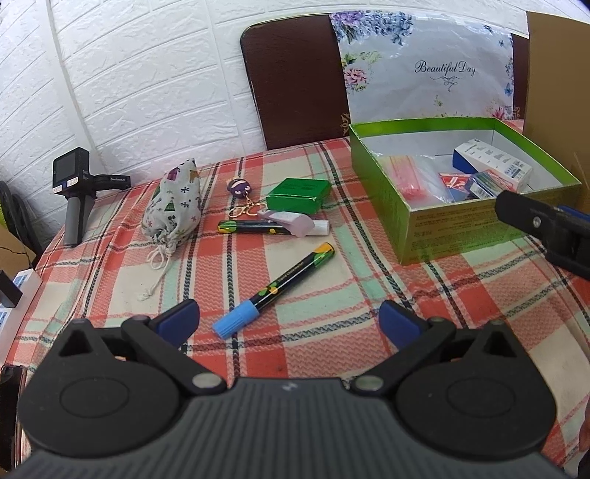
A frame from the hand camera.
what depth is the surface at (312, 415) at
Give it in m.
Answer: 0.048 m.
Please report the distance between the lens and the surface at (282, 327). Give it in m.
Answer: 0.224 m.
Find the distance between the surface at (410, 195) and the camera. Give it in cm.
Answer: 27.7 cm.
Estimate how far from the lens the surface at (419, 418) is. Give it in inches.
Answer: 1.7 in.
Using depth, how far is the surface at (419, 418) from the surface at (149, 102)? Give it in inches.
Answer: 22.9 in.
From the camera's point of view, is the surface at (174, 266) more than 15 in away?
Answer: No.
